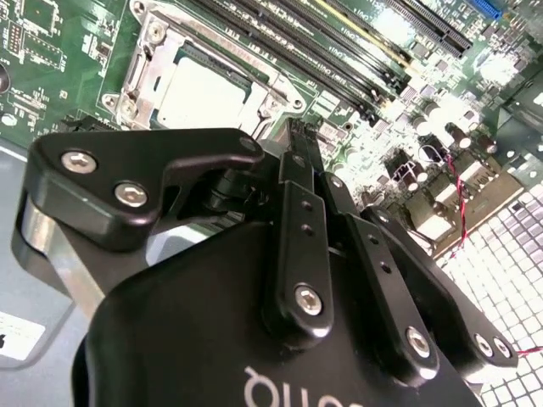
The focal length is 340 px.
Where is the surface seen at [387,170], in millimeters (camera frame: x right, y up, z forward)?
(75, 20, 213)

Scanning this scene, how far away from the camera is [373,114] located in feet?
0.59

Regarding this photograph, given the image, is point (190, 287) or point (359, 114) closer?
point (190, 287)

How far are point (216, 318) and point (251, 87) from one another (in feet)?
0.48

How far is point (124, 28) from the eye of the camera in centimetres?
17.6

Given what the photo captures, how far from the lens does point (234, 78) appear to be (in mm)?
183

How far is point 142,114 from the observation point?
0.20 meters

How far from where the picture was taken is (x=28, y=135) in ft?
0.71

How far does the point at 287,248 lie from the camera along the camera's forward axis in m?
0.08

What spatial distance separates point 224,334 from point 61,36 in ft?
0.64

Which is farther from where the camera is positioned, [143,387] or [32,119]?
[32,119]

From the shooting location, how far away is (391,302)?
0.262ft

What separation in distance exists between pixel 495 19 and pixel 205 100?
14.7 centimetres

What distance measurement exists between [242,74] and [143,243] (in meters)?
0.13

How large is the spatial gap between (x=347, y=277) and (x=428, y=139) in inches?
5.61

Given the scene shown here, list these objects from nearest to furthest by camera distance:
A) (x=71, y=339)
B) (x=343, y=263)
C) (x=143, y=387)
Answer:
(x=143, y=387)
(x=343, y=263)
(x=71, y=339)

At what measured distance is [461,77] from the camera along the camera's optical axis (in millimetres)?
179

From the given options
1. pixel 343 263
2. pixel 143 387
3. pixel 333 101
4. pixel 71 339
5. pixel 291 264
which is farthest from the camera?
pixel 333 101

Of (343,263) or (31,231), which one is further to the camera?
(343,263)

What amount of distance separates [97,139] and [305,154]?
83 millimetres

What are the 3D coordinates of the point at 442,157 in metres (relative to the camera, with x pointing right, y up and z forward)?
(0.097, 0.025, 0.188)

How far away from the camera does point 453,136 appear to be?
19.6 cm

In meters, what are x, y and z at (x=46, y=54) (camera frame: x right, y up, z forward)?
(-0.125, 0.083, 0.186)
